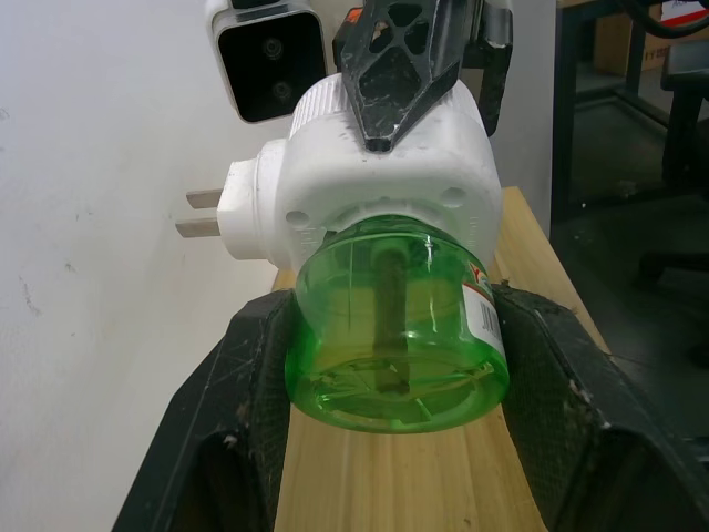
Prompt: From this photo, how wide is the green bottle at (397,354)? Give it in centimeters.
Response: 3.7 cm

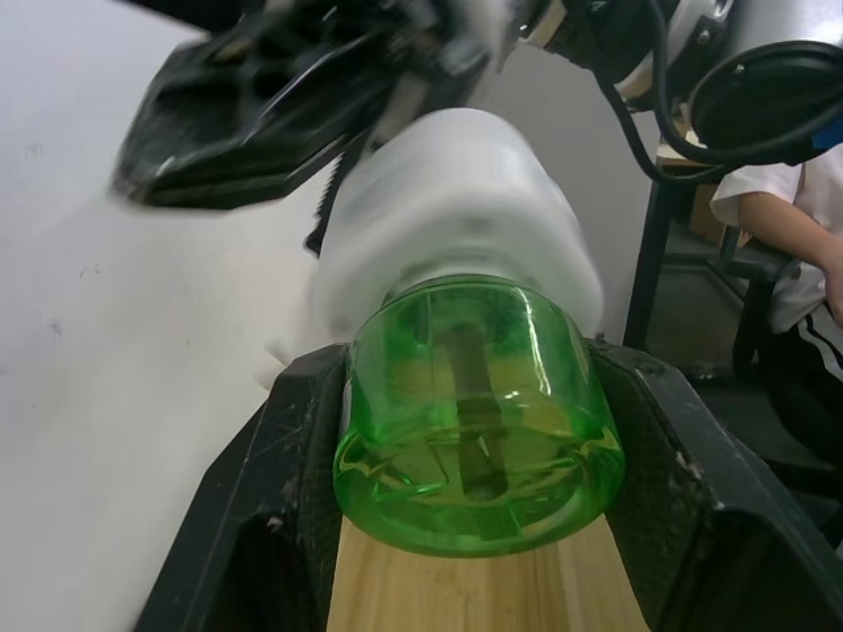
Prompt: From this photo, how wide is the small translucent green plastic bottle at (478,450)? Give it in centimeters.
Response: 3.7 cm

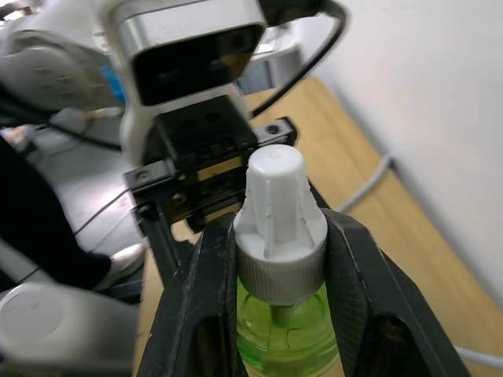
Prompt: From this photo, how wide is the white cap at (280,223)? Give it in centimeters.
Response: 2.5 cm

